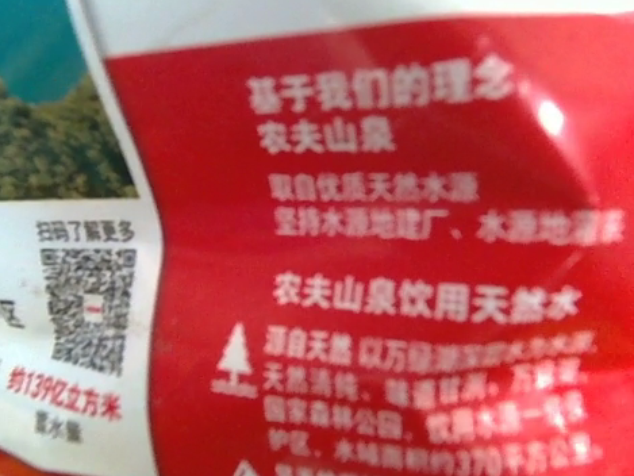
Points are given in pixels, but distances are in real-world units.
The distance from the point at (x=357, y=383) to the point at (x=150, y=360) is 2.1 centimetres.
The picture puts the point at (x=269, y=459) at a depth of 5.1 centimetres.
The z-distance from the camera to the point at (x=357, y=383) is 5.0 centimetres.
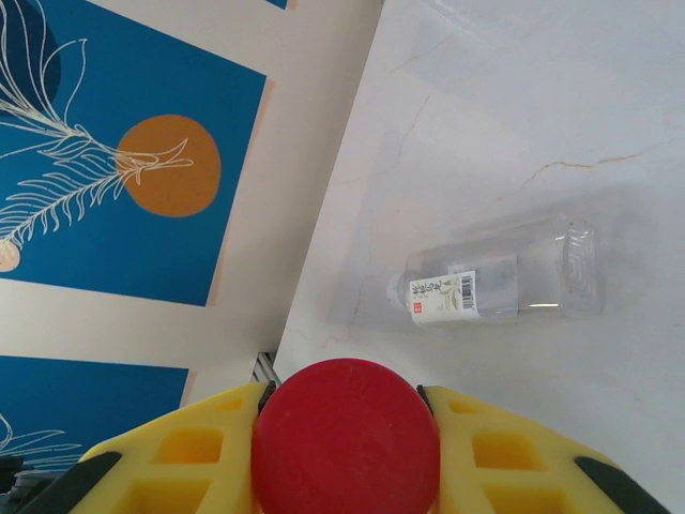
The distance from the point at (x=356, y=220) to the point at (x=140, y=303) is 39.0 centimetres.
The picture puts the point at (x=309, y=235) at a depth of 79.4 centimetres.
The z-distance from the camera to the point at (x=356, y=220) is 59.6 centimetres.
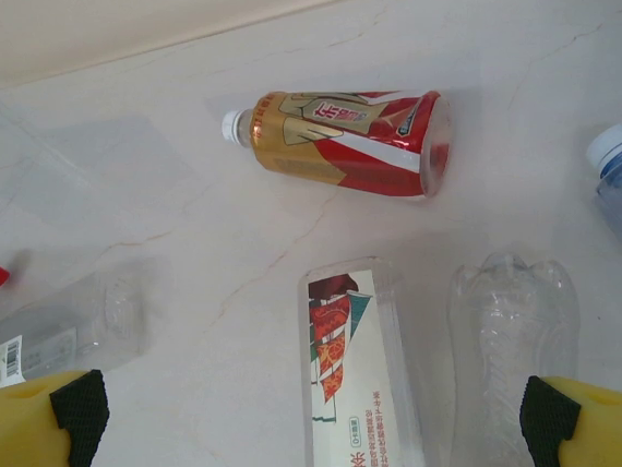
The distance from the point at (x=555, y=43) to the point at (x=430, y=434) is 30.8 centimetres.
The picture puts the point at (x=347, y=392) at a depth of 20.1 centimetres.
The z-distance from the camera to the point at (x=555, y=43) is 33.8 centimetres.
